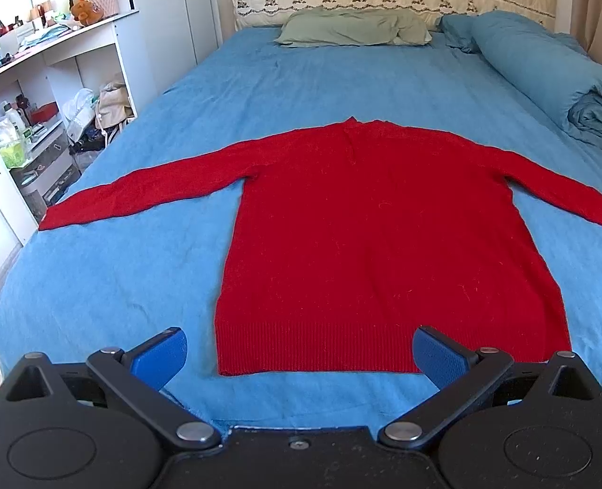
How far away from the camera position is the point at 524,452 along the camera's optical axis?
0.154 feet

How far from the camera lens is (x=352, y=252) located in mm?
426

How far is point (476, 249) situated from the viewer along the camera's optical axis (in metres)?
0.413

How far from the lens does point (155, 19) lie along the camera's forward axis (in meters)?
1.204

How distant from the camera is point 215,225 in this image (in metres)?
0.496

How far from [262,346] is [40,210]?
1192 mm

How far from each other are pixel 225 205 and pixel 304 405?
0.328 metres

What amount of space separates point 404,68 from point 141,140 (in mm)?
854

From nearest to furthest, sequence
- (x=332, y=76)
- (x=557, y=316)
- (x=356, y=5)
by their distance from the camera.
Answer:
(x=557, y=316) → (x=332, y=76) → (x=356, y=5)

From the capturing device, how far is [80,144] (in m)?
1.144

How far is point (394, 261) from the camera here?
41.2 cm

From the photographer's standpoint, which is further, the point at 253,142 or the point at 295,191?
the point at 253,142

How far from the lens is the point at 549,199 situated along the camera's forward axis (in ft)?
1.609

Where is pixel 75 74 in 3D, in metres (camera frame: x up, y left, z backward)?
(0.689, 0.905, -1.074)

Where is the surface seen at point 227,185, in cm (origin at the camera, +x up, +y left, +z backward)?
(9.7, 12.1, -56.1)

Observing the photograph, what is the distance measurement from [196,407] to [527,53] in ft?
3.957

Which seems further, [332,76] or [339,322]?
[332,76]

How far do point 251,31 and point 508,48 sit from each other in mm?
1205

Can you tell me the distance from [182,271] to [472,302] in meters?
0.356

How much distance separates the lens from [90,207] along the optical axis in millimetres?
550

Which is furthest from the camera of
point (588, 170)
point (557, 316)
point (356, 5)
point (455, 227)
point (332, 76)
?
point (356, 5)

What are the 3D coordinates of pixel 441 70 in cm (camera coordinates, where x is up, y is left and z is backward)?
(60.3, -48.5, -103.3)

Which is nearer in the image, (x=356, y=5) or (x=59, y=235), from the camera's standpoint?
(x=59, y=235)
